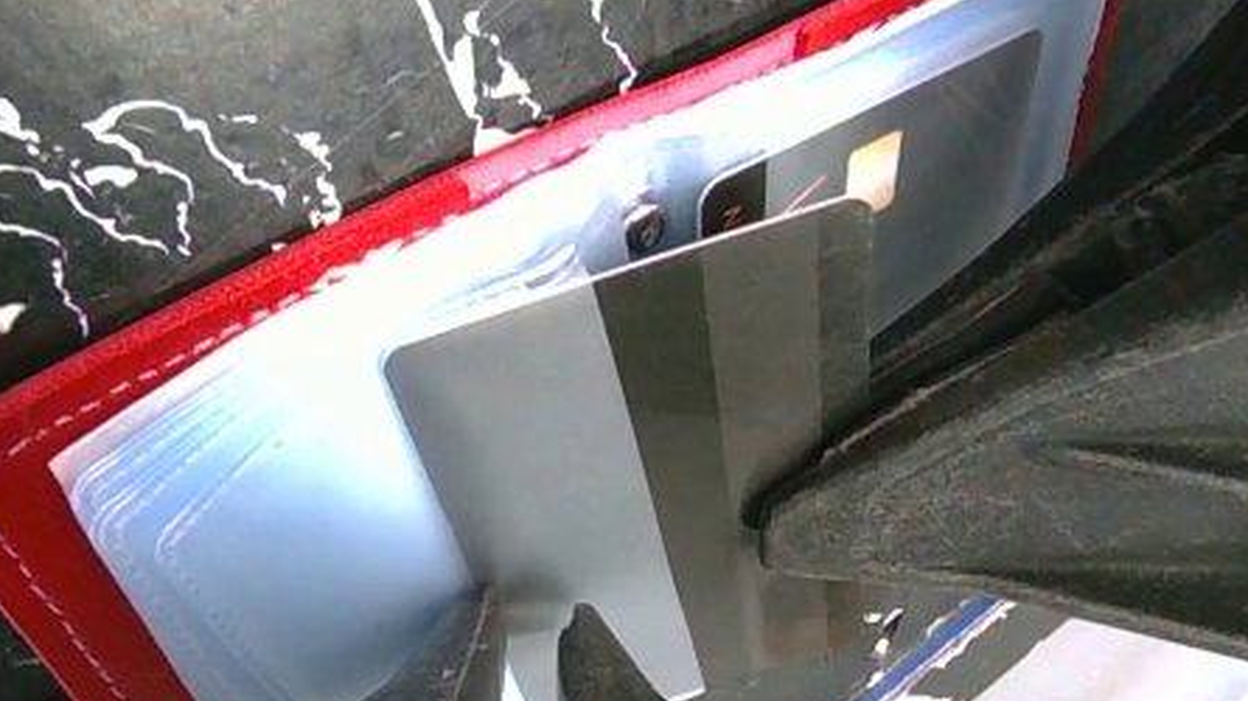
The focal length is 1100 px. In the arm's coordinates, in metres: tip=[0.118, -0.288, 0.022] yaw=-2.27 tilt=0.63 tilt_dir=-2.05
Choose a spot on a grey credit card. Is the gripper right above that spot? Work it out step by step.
Grey credit card: at (598, 427)
Where the gripper would land: (525, 615)
Offset right in the picture ≈ 0.009 m
Offset up in the picture ≈ 0.031 m
Picture right, in the arm's axes = (cos(yaw), sin(yaw)) = (cos(-2.27), sin(-2.27)) = (-0.644, -0.765)
Picture up, in the arm's axes = (-sin(yaw), cos(yaw)) = (0.765, -0.644)
Move = offset right × picture right + offset up × picture up = 0.009 × (-0.644, -0.765) + 0.031 × (0.765, -0.644) = (0.018, -0.027) m
Goal = tip + move = (0.118, -0.288) + (0.018, -0.027) = (0.136, -0.315) m
Distance to move = √(0.018² + (-0.027)²) = 0.032 m
Lined up (within 0.02 m)? 0.032 ≥ 0.02, so no
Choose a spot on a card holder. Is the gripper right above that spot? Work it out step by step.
Card holder: at (150, 503)
Where the gripper would land: (525, 615)
Offset right in the picture ≈ -0.041 m
Offset up in the picture ≈ 0.043 m
Picture right, in the arm's axes = (cos(yaw), sin(yaw)) = (cos(-2.27), sin(-2.27)) = (-0.644, -0.765)
Picture up, in the arm's axes = (-sin(yaw), cos(yaw)) = (0.765, -0.644)
Move = offset right × picture right + offset up × picture up = -0.041 × (-0.644, -0.765) + 0.043 × (0.765, -0.644) = (0.059, 0.004) m
Goal = tip + move = (0.118, -0.288) + (0.059, 0.004) = (0.177, -0.284) m
Distance to move = √(0.059² + 0.004²) = 0.059 m
Lined up (within 0.02 m)? 0.059 ≥ 0.02, so no
